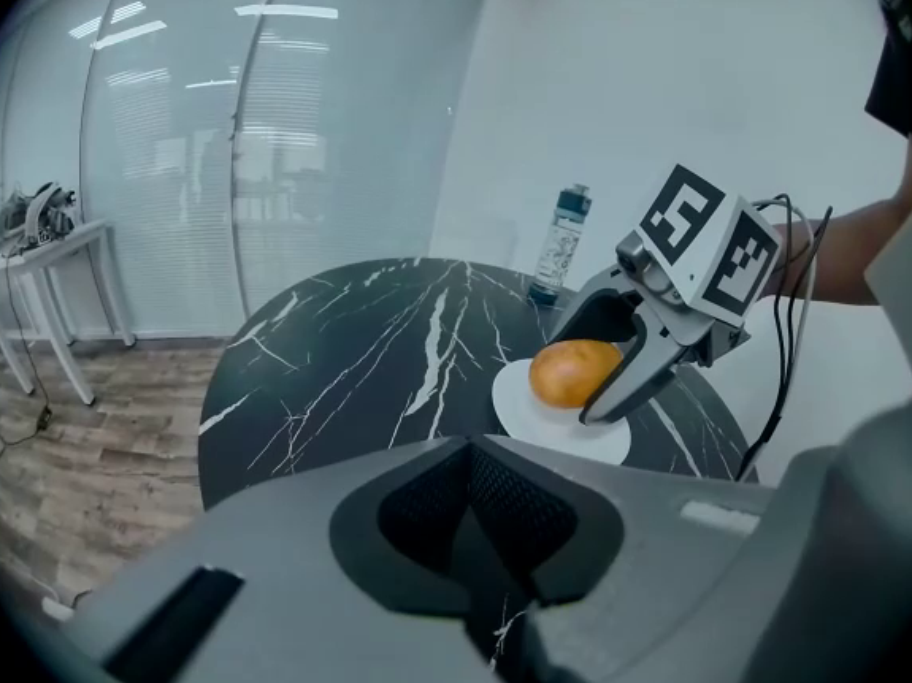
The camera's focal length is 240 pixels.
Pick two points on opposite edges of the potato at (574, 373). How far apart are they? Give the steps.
Real span ≈ 5.6 cm
Endpoints: (574, 339), (574, 408)
Span in the image = 408 − 339 = 69 px
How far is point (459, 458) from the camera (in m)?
0.094
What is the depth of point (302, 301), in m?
0.315
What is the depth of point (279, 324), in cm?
25.9
